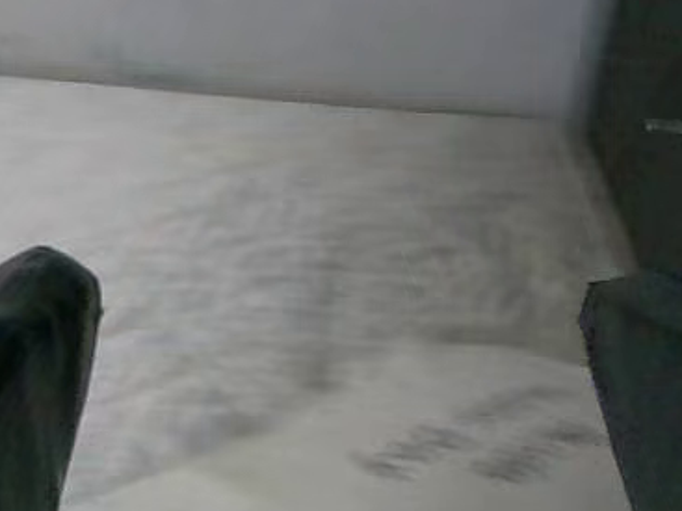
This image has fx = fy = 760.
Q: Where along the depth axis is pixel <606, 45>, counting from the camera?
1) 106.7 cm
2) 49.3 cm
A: 1
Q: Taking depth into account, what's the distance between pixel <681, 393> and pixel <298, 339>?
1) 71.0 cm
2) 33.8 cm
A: 1
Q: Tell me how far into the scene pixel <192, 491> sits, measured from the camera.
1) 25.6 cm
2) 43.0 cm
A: 2
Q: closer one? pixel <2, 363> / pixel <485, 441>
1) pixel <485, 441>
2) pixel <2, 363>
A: 2
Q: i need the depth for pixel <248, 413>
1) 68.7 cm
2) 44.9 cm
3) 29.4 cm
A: 1
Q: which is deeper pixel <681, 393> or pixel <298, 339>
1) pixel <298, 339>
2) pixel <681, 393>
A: 1
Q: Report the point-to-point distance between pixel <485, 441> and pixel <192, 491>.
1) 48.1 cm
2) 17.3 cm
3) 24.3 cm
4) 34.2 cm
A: 2
